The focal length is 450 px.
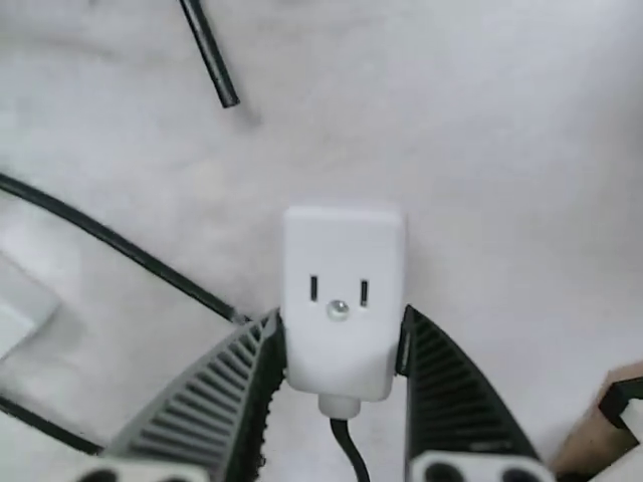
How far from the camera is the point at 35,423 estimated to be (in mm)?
198

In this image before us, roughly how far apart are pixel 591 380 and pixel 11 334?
0.721 ft

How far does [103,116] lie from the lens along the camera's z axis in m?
0.150

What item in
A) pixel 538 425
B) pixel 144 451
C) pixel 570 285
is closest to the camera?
pixel 144 451

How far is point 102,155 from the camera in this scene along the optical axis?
155mm

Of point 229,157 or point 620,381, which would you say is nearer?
point 229,157

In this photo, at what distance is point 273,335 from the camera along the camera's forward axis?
11.2 cm

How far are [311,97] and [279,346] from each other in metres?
0.078

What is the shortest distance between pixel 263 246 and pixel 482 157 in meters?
0.081

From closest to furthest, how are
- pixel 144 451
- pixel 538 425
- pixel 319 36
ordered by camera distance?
1. pixel 144 451
2. pixel 319 36
3. pixel 538 425

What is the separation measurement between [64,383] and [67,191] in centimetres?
9.0

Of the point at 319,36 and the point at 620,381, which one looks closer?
the point at 319,36

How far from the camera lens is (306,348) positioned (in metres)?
0.114

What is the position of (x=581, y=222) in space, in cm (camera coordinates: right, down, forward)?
(8.8, -0.7, 15.5)

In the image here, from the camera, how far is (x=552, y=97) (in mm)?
140

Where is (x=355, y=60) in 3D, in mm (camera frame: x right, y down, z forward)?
(10, -55, 139)

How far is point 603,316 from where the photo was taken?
0.169 metres

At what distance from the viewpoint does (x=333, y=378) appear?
0.115 metres

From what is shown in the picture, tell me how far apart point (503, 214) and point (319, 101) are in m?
0.073

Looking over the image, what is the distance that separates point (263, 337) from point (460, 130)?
9.0 cm

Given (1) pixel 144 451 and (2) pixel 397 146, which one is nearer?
(1) pixel 144 451

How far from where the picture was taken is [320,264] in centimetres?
10.6

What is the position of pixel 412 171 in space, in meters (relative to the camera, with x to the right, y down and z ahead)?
(0.030, -0.024, 0.152)
